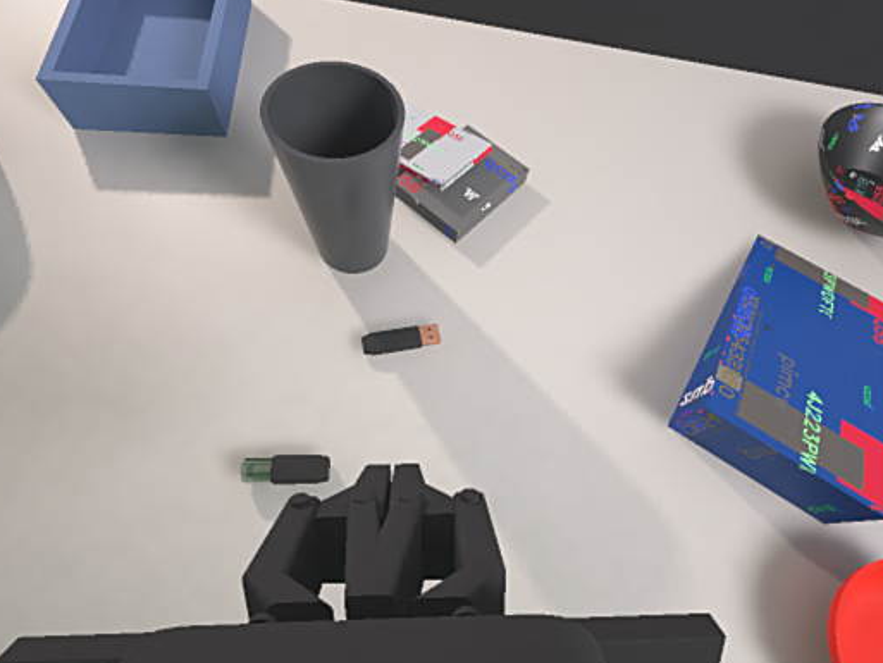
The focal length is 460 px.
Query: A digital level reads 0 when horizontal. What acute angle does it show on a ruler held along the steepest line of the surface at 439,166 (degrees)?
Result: 10°
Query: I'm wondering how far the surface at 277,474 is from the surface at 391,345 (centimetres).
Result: 9.5 cm
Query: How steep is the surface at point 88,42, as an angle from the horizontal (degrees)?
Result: 90°
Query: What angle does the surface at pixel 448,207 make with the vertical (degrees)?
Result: 90°
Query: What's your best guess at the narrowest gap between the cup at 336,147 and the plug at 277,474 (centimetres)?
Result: 11.8 cm
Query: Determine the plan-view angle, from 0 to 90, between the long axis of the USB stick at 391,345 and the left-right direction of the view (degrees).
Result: 12°
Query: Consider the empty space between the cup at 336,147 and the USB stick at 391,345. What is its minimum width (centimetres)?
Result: 4.5 cm
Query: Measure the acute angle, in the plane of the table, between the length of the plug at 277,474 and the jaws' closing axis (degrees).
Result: 0°
